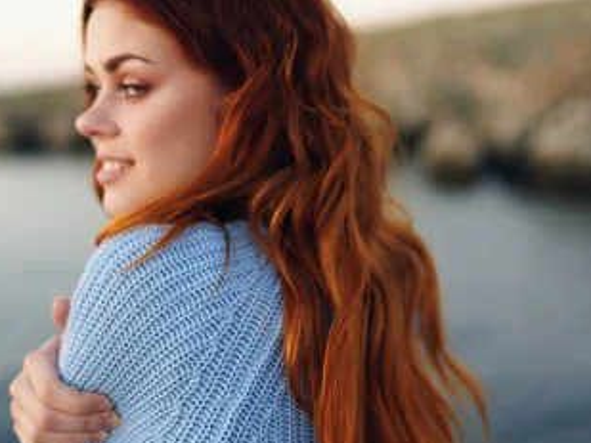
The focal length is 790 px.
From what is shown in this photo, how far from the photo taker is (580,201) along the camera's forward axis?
19.2m

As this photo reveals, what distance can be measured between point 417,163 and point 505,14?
19.3 m

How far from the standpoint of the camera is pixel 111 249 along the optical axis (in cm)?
122

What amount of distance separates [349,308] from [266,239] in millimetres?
184

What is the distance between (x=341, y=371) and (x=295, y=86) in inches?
20.8

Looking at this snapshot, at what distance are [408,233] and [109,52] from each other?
0.81 metres

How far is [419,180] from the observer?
76.5 ft

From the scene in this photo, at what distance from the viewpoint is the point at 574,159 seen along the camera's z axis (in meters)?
21.1

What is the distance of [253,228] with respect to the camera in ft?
4.34

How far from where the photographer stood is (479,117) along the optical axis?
86.0ft

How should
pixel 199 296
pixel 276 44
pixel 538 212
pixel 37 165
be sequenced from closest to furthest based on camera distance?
1. pixel 199 296
2. pixel 276 44
3. pixel 538 212
4. pixel 37 165

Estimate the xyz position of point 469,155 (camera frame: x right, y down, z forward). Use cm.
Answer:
(497, -191, 2322)

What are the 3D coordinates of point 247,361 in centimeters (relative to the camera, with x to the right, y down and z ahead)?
(-8, 22, 124)

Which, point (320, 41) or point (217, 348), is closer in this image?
point (217, 348)

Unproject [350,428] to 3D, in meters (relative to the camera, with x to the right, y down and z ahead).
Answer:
(0.09, 0.33, 1.30)

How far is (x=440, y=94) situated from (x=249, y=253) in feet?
89.0

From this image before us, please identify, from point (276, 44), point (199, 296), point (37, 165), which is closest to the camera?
point (199, 296)

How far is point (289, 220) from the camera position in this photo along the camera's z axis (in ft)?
4.53

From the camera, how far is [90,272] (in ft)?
4.02

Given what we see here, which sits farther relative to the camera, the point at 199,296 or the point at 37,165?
the point at 37,165

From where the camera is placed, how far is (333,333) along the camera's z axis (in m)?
1.32

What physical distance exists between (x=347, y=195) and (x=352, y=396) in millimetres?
356

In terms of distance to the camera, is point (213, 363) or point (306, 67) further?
point (306, 67)
